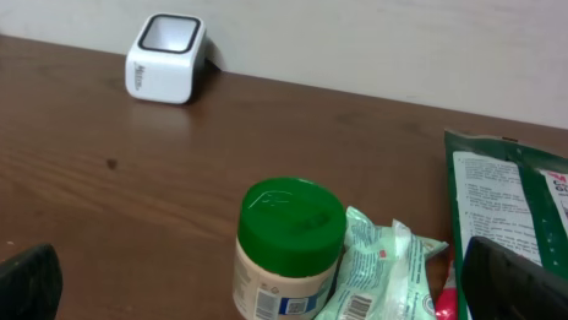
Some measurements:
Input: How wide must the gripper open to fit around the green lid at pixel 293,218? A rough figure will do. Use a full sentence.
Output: For the green lid at pixel 293,218, the width is 2 inches.
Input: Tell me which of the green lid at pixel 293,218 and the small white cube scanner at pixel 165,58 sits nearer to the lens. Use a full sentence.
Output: Between the small white cube scanner at pixel 165,58 and the green lid at pixel 293,218, the nearer to the camera turns out to be the green lid.
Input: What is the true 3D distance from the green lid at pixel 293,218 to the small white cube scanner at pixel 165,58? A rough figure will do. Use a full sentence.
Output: Going straight from the green lid at pixel 293,218 to the small white cube scanner at pixel 165,58 covers 13 inches.
